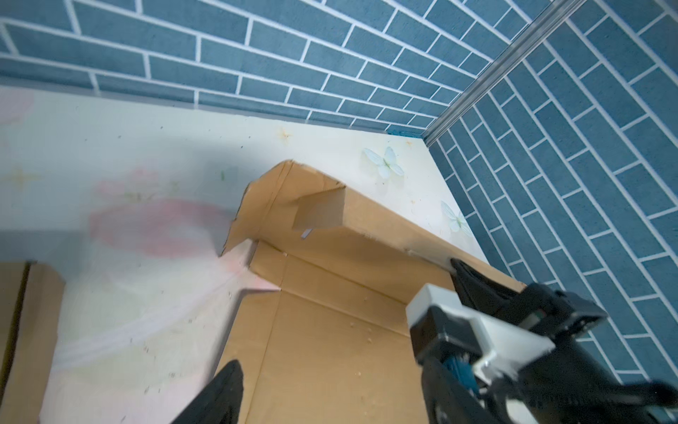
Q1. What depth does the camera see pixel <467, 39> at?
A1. 19.5 in

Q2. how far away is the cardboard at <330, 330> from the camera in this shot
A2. 13.1 in

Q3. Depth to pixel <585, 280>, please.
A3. 20.3 in

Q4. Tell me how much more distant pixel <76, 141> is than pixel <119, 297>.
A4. 1.5 in

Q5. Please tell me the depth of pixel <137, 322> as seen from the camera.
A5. 9.5 in

